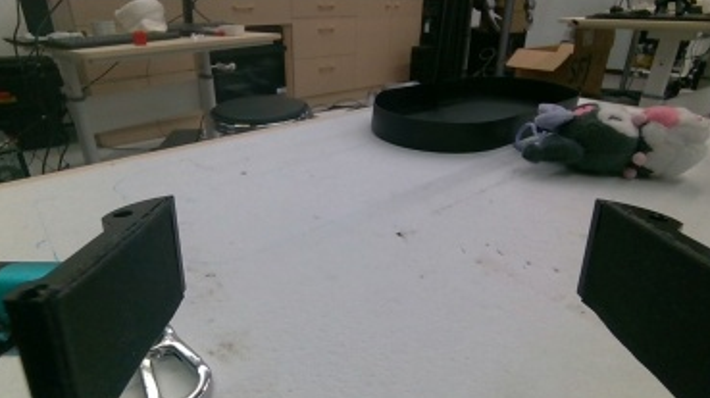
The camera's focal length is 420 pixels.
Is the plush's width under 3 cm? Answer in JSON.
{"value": false}

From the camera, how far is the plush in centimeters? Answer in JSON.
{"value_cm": 32.6}

